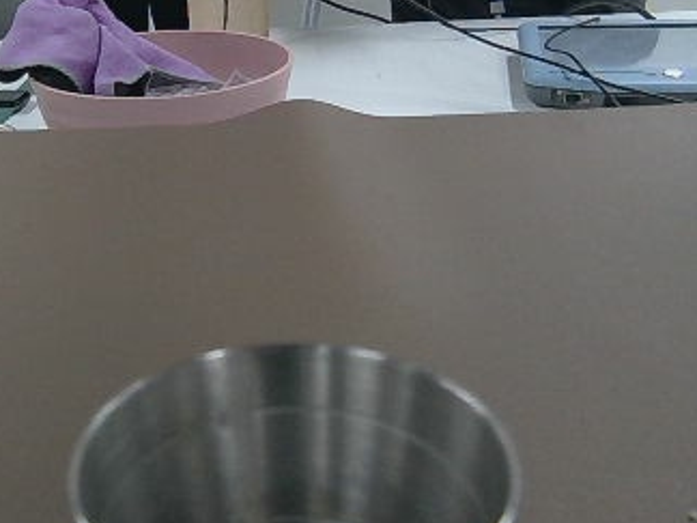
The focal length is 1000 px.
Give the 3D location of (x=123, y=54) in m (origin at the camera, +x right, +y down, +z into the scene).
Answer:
(-0.156, -0.144, 0.680)

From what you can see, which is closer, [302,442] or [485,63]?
[302,442]

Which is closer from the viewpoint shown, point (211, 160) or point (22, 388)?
point (22, 388)

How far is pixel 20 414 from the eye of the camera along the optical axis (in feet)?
1.028

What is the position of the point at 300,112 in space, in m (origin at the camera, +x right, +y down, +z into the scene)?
(-0.027, -0.085, 0.571)

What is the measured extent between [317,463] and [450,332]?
23.8cm

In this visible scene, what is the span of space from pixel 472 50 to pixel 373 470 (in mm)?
1040

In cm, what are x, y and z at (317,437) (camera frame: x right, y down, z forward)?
(-0.4, 2.2, 12.7)

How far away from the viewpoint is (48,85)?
2.237 ft

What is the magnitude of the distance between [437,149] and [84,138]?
196mm

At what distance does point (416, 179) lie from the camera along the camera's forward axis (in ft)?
1.615

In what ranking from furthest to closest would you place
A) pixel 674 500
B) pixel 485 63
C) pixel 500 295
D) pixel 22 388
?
pixel 485 63 > pixel 500 295 > pixel 22 388 > pixel 674 500

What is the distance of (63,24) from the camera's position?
69.4cm

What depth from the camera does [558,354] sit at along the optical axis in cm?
35.1

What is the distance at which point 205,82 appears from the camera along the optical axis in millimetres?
770

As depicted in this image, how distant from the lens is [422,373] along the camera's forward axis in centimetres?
12.2

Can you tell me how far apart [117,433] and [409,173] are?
0.394 metres

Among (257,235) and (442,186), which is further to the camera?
(442,186)

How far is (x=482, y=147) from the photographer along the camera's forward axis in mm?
533

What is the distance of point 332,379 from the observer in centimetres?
12.7

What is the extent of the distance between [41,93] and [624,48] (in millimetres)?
586

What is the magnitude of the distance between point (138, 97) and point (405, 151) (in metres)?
0.205

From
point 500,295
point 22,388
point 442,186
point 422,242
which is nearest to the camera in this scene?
point 22,388
